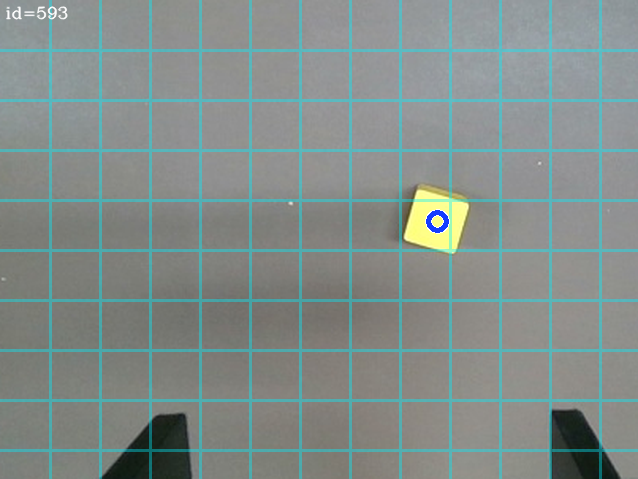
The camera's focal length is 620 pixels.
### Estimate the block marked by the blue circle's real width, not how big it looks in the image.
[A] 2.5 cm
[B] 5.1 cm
B

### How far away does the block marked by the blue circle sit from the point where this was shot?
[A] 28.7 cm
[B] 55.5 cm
B

